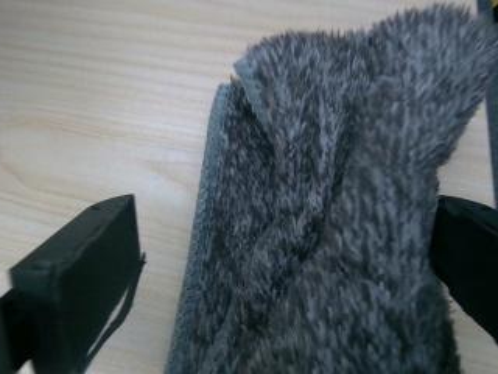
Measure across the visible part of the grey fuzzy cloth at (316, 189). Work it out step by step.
Real size ≈ 7.5 cm
Opposite edges: (201, 175), (435, 205)
Size in the image = √((435 − 201)² + (205 − 175)²) = 236 px
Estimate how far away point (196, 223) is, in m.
0.118
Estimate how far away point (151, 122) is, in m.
0.153
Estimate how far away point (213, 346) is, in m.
0.096
